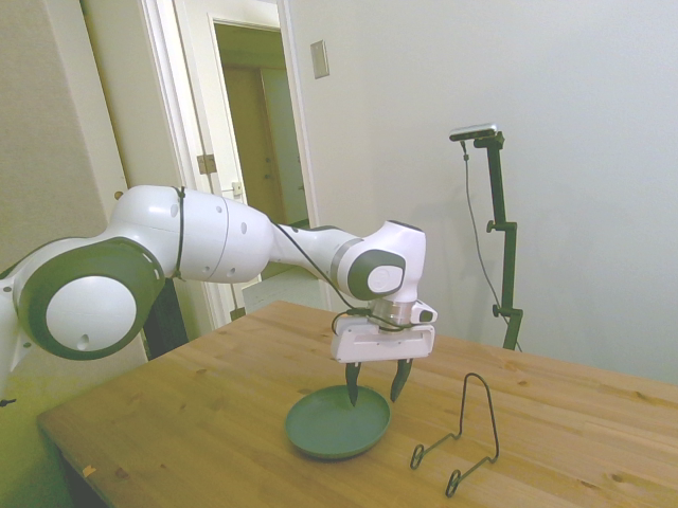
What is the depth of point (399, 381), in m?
0.798
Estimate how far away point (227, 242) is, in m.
0.486
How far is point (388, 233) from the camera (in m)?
0.681
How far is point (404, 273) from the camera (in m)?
0.673
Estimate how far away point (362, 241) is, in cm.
66.7
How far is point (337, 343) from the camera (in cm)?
72.6
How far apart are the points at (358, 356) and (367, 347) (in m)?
0.021
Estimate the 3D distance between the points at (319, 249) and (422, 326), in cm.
23.6
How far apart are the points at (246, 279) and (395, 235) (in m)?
0.262
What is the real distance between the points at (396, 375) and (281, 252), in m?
0.339
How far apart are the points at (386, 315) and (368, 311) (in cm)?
3.6
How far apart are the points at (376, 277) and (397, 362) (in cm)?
24.3
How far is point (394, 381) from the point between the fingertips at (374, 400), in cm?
5.3
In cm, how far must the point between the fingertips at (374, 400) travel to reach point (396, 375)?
6.4
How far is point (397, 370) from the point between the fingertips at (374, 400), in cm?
7.2
